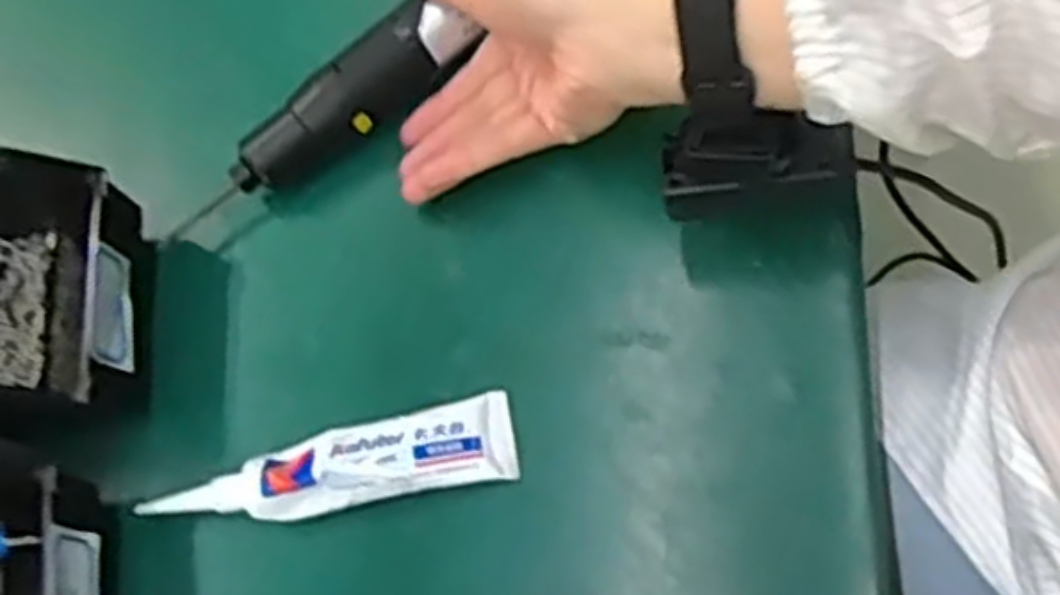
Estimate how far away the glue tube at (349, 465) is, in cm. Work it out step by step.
Edge pixels: (135, 506), (514, 434)
Real span ≈ 15.9 cm
Span in the image = √((514 - 135)² + (506 - 434)²) = 386 px
Focal length ≈ 1120 px
Distance = focal length · real span / span in the image = 1120 · 15.9 / 386 = 46.1 cm
